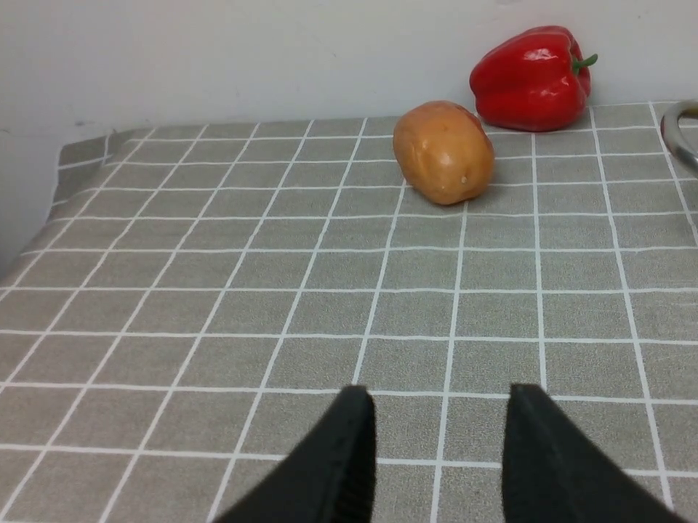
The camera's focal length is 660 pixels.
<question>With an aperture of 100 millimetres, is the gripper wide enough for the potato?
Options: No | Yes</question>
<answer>Yes</answer>
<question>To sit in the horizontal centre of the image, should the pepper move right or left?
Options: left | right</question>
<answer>left</answer>
